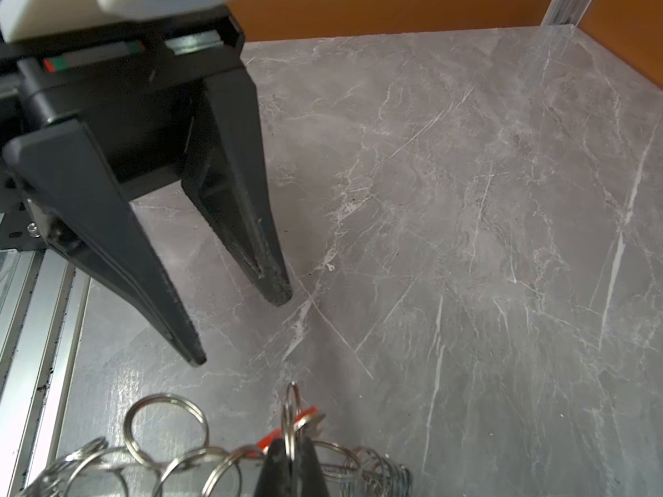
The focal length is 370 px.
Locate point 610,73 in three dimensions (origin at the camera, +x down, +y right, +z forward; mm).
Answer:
(-232, 387, 570)

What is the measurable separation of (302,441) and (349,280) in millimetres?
224

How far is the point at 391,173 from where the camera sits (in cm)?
39.7

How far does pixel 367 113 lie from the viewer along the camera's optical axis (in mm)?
459

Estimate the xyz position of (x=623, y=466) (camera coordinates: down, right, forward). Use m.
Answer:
(0.126, 0.178, 0.256)

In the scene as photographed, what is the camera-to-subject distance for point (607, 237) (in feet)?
1.228

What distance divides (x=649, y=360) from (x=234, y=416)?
11.86 inches

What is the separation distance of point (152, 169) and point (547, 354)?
0.958 ft

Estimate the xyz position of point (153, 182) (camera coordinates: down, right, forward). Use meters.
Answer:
(-0.028, -0.080, 0.158)

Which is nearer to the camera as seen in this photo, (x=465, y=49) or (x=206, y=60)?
(x=206, y=60)

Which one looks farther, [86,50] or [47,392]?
[47,392]

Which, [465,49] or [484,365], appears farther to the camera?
[465,49]

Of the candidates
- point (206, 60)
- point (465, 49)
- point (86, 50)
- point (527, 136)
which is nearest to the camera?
point (86, 50)

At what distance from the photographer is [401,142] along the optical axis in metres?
0.431

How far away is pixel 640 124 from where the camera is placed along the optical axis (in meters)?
0.496

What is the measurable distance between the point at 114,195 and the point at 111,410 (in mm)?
191

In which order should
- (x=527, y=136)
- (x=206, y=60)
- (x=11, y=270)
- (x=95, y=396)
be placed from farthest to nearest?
(x=527, y=136) → (x=11, y=270) → (x=95, y=396) → (x=206, y=60)

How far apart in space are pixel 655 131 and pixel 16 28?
618 millimetres

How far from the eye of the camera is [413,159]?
41.5 cm

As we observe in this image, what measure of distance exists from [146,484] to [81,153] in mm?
197

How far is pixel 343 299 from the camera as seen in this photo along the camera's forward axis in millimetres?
301

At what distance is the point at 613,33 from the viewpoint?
2.117ft

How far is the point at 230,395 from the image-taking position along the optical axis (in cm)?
24.7
